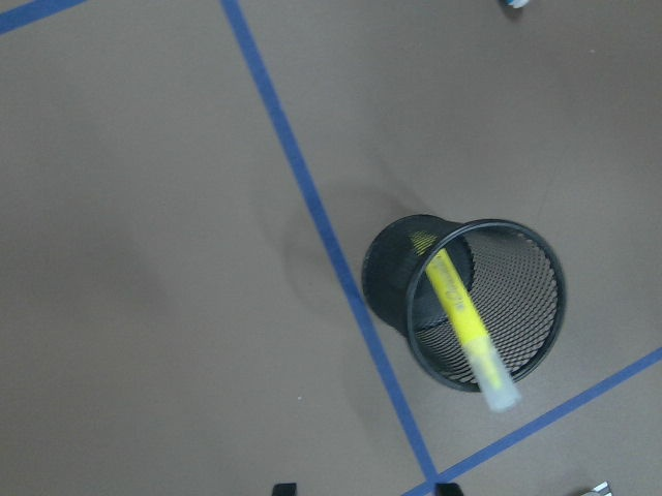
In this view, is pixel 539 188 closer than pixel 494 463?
Yes

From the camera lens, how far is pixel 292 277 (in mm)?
318

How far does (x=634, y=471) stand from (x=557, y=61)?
1.104 ft

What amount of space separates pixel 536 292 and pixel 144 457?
28.3cm

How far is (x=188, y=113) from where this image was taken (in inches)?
11.48

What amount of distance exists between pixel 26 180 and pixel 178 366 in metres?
0.145

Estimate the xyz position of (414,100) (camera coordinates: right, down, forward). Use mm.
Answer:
(55, -99, 317)

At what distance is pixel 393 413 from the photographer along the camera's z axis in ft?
1.139

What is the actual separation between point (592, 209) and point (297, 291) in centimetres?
22.6

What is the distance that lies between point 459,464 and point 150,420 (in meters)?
0.227

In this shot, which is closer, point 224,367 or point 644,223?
point 224,367

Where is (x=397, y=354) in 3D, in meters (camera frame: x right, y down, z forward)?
(0.047, 0.075, 0.341)

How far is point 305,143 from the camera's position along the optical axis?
1.010 feet

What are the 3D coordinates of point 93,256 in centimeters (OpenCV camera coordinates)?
(-14.5, 0.4, 29.3)

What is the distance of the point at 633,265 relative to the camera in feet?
1.209

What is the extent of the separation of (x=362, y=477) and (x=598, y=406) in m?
0.197

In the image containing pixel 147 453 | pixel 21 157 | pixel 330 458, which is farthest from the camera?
pixel 330 458

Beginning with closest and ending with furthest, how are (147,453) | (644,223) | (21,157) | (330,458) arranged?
(21,157) → (147,453) → (330,458) → (644,223)

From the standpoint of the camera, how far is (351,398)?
1.113 feet

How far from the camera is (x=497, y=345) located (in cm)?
33.7

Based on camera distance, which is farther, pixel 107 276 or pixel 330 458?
pixel 330 458

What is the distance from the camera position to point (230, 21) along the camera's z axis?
0.289 metres

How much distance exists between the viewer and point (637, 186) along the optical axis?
0.360 metres
